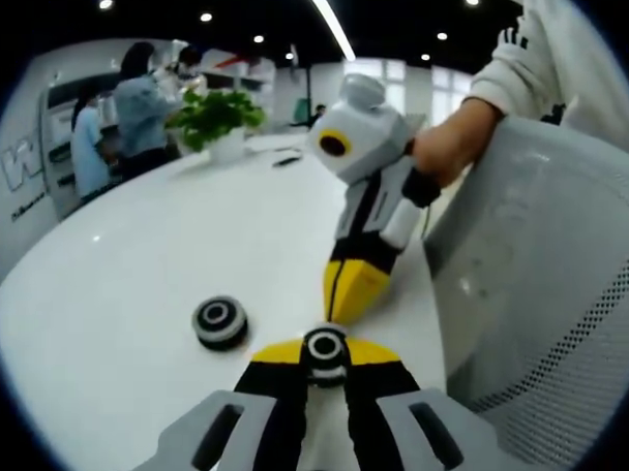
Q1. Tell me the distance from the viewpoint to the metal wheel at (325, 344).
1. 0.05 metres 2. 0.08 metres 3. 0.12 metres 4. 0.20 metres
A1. 3

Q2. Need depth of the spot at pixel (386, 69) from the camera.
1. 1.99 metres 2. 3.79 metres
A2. 2

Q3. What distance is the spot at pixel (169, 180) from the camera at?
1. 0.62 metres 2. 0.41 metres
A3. 1

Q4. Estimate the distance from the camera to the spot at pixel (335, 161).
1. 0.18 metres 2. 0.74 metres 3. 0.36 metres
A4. 1

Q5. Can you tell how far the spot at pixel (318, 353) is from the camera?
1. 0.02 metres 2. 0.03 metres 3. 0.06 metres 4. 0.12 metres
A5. 4

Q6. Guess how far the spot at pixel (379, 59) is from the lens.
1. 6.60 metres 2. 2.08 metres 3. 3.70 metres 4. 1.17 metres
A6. 3

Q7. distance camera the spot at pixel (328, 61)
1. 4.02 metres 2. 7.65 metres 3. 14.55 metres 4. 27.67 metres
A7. 1

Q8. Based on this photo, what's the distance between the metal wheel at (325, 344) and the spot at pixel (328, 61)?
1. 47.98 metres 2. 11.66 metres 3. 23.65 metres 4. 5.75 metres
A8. 4

